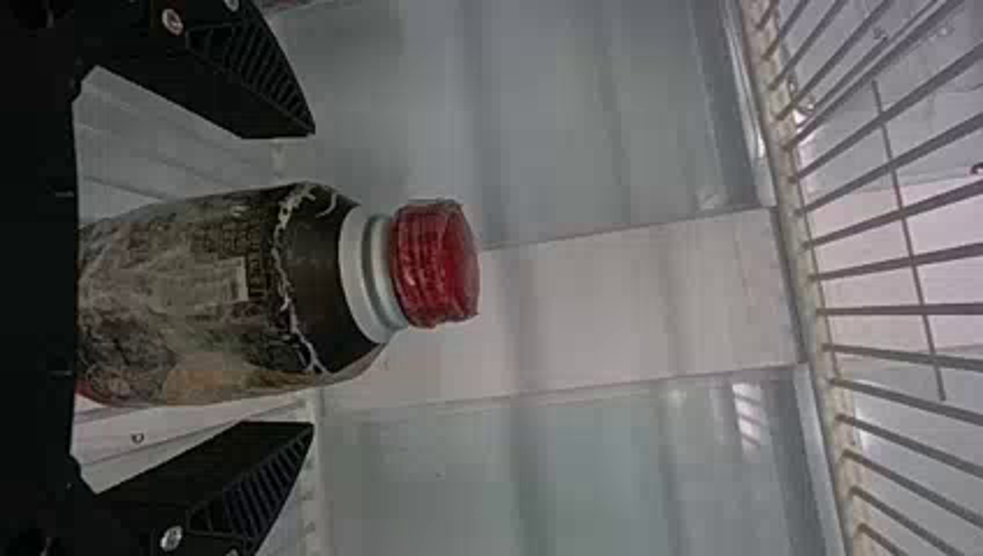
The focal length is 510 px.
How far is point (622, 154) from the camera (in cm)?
29.5
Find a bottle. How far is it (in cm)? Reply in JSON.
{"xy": [221, 297], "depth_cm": 13.7}
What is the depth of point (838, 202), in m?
0.220
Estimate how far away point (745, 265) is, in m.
0.262
